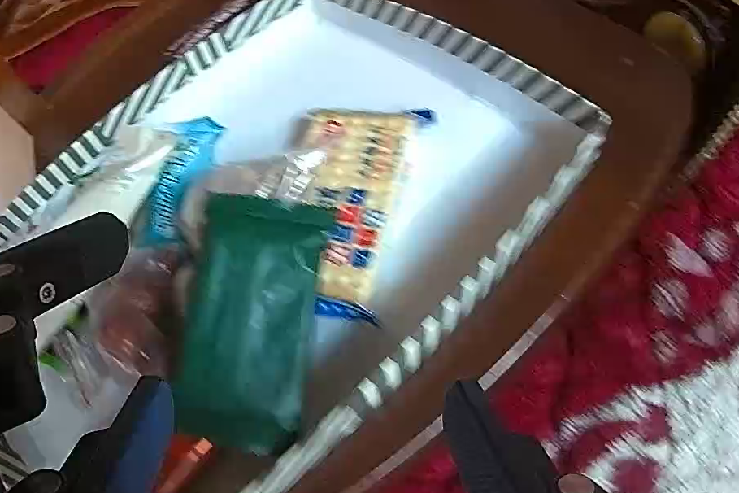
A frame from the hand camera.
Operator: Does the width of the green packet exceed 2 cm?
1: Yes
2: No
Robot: 1
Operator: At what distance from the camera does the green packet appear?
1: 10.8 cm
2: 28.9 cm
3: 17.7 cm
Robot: 3
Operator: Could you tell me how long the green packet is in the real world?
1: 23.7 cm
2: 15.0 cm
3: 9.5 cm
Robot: 3
